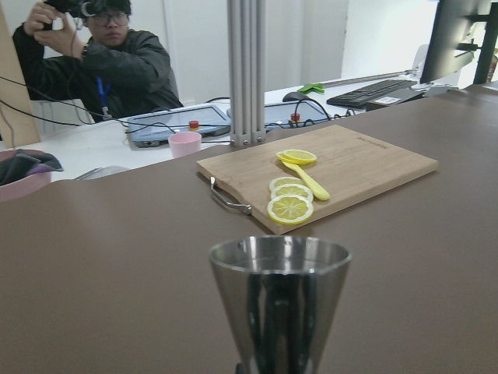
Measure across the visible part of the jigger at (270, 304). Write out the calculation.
Physical size ~ 3.5 cm
Endpoints: (223, 304), (336, 304)
Size in the image = 336 - 223 = 113 px
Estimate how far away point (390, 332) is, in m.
0.322
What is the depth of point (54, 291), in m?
0.378
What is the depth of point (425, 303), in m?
0.350
